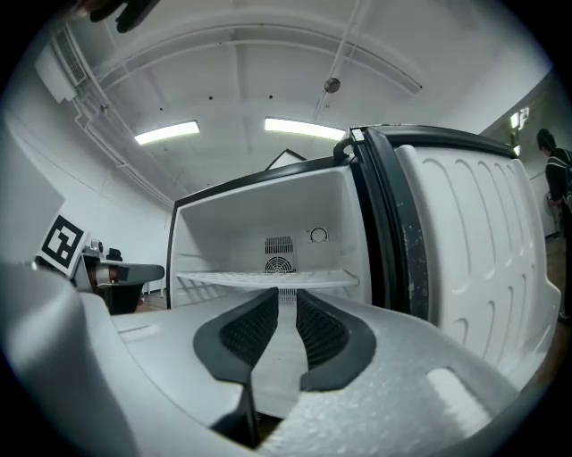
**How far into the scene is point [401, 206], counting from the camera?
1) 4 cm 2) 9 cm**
2

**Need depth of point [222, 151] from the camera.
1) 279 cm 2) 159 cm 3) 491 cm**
1

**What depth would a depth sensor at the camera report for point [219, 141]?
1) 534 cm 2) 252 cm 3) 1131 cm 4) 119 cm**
2

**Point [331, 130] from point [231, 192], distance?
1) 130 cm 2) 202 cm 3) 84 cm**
2

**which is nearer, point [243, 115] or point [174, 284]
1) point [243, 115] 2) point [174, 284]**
2

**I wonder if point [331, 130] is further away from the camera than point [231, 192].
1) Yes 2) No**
1

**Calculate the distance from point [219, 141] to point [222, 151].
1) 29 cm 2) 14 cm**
1

